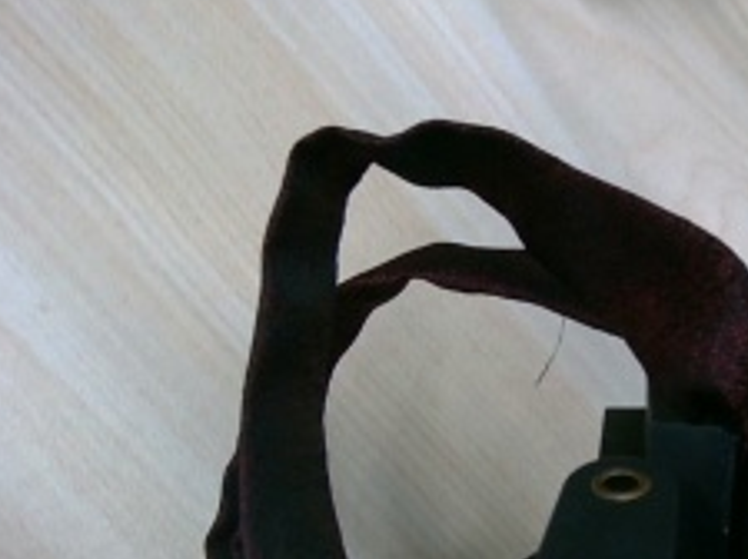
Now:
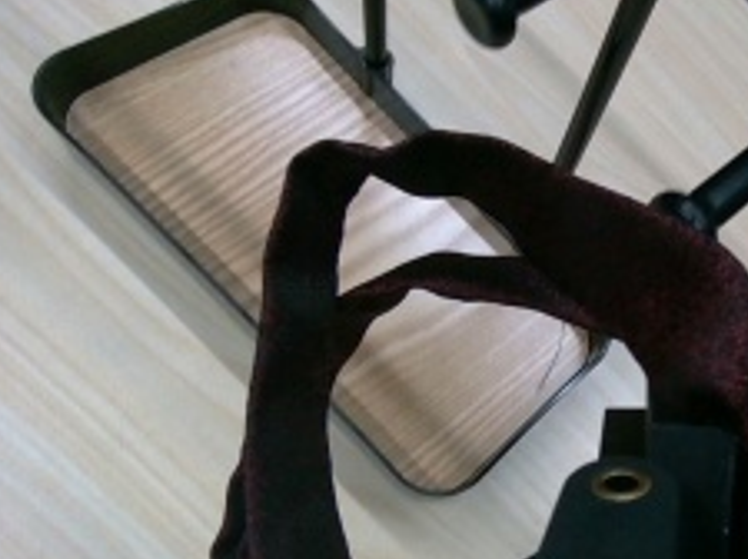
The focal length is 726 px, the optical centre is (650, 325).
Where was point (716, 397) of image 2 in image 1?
on the gripper
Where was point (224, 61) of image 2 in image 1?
out of view
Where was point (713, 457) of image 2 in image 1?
on the gripper
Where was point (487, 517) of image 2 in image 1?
out of view
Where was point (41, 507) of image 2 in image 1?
out of view
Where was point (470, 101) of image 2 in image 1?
out of view
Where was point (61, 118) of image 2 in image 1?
out of view
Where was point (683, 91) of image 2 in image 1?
out of view
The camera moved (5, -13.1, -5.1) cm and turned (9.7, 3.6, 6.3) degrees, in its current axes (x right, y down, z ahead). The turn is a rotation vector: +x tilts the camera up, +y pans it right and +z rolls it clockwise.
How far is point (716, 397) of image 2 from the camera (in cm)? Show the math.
Same point in image 1: it moves with the camera, so can't triangulate
Depth ≈ 8.6 cm
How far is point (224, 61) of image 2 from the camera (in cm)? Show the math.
Same point in image 1: out of view, so can't triangulate
Depth ≈ 28.0 cm
